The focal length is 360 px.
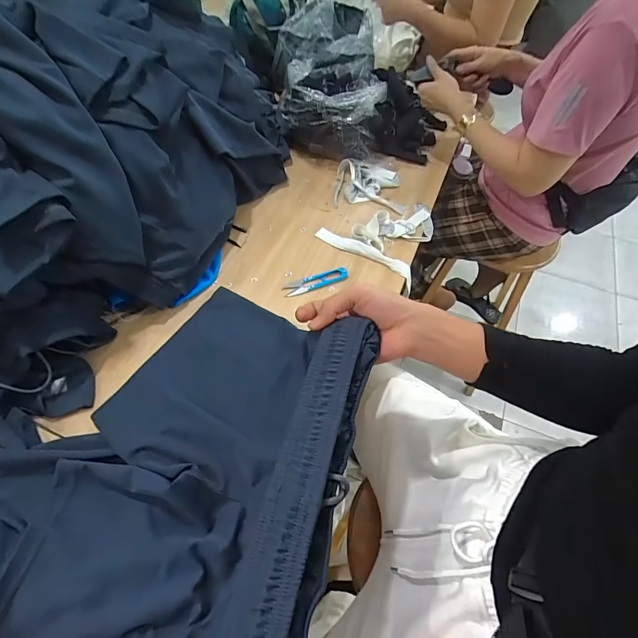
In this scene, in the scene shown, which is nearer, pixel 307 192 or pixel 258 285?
pixel 258 285

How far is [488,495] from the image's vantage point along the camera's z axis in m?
0.393

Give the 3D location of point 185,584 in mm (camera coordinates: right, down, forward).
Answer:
(-144, 288, 394)

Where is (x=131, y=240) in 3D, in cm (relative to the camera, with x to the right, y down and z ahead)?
(-28.3, -11.9, 54.8)

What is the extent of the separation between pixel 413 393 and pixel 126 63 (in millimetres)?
664

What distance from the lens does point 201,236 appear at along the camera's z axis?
0.629 meters

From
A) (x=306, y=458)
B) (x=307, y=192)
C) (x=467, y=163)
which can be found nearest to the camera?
(x=306, y=458)

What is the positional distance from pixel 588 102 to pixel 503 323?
0.645 metres

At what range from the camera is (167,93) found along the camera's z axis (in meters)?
0.580

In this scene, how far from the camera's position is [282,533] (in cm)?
28.3

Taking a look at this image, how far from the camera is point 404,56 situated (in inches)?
48.02

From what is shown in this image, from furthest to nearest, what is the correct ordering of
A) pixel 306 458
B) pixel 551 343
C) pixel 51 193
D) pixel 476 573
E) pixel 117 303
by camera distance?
pixel 117 303 → pixel 51 193 → pixel 551 343 → pixel 476 573 → pixel 306 458

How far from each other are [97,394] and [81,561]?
20.8 centimetres

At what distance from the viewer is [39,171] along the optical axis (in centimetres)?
47.8

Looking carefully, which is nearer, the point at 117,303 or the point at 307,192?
the point at 117,303

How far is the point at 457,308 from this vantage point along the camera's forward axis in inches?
59.21

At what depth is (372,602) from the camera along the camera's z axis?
0.462 metres

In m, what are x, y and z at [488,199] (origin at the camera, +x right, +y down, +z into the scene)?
(0.386, -0.271, 0.826)

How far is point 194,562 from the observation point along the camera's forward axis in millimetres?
407

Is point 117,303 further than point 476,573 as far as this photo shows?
Yes

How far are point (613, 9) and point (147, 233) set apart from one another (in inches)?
29.13

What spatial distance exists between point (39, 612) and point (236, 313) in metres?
0.417

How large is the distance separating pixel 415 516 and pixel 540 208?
664mm
